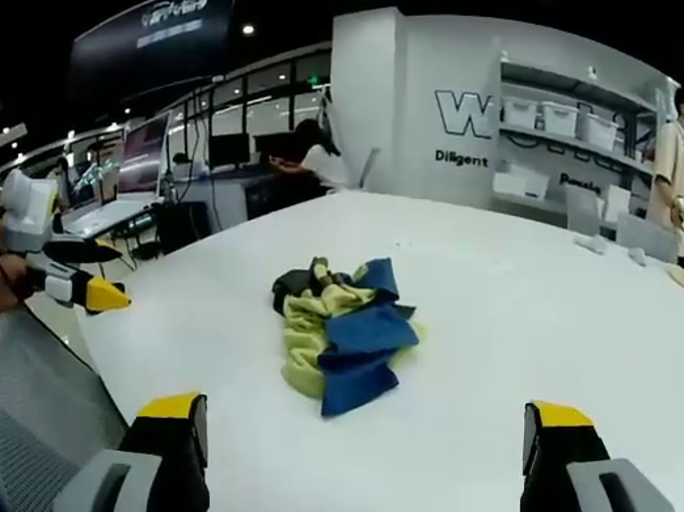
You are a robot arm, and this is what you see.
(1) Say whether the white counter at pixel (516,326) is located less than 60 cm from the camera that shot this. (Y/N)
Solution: Y
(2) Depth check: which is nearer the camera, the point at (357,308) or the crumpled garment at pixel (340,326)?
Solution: the crumpled garment at pixel (340,326)
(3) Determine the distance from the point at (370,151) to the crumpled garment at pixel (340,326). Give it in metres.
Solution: roughly 2.540 m
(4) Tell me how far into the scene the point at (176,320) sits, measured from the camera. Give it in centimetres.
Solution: roughly 35.9 cm
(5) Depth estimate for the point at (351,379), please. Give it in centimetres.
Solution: roughly 23.5 cm
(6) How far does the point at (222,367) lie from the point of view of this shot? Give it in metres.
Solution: roughly 0.278 m
